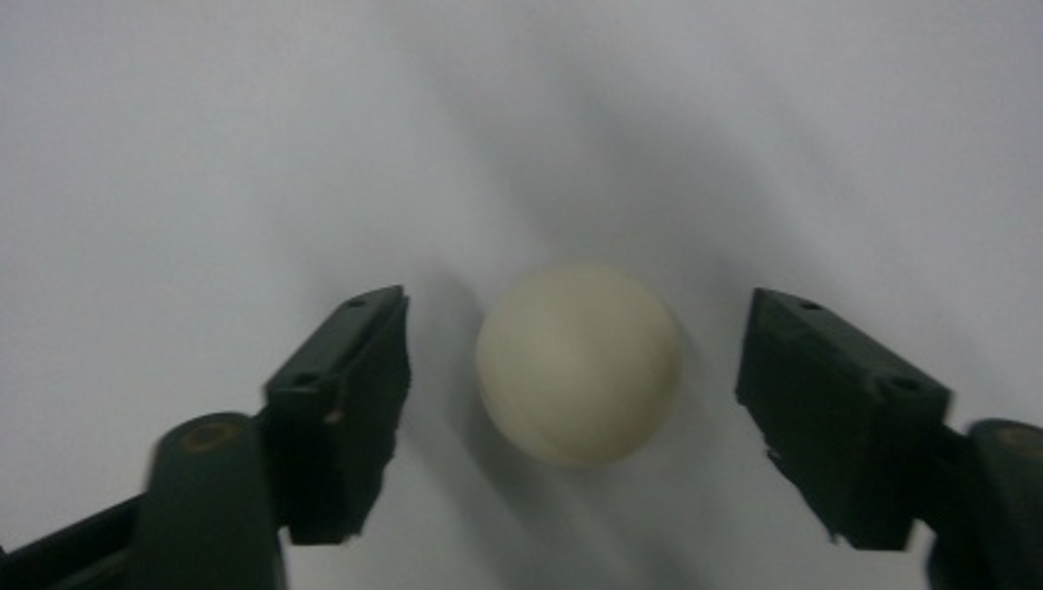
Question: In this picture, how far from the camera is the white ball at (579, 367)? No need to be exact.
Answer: Around 0.10 meters

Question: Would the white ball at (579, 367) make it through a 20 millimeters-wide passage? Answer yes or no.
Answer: No

